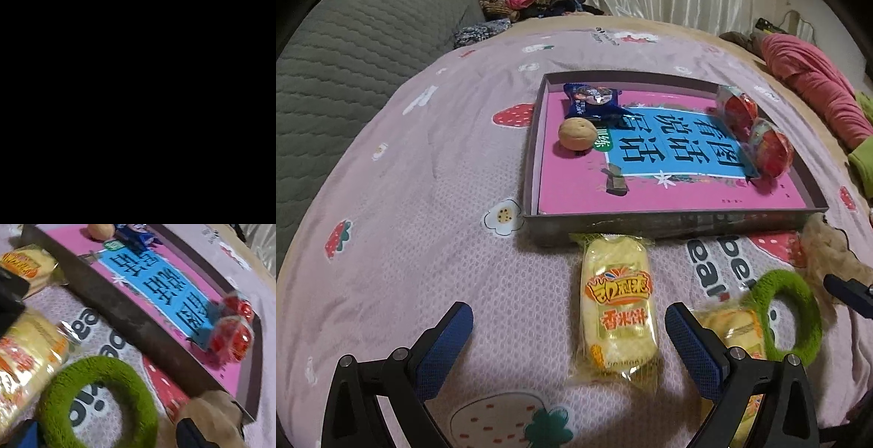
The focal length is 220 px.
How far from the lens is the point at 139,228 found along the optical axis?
28.1 centimetres

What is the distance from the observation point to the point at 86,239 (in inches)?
9.65

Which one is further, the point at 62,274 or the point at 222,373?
the point at 222,373

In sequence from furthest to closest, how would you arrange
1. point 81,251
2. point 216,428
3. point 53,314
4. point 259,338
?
point 259,338, point 81,251, point 53,314, point 216,428

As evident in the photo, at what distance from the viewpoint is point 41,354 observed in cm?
10.8

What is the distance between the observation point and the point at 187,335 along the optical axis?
23.4cm

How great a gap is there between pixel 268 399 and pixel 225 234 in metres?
0.98

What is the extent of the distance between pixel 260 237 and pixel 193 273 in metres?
2.19

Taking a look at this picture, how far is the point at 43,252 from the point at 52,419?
0.14 metres

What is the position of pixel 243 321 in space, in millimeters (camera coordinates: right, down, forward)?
(116, -19, 217)

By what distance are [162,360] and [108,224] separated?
0.598ft

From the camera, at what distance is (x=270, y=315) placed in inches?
18.49

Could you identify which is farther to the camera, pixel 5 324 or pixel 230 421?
pixel 230 421

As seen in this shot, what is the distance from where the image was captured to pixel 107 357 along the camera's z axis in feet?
0.46

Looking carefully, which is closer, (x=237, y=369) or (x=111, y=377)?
(x=111, y=377)

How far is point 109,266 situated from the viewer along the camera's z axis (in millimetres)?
233

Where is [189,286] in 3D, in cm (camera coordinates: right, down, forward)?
(7.7, -7.4, 30.6)

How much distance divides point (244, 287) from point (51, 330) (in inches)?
18.81

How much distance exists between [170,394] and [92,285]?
0.370ft

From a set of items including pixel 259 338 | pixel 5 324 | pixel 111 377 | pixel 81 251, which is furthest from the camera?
pixel 259 338

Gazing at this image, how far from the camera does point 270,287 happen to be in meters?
0.84

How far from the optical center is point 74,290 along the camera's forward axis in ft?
0.61

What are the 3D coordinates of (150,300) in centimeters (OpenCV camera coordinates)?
(1.4, -3.9, 23.2)
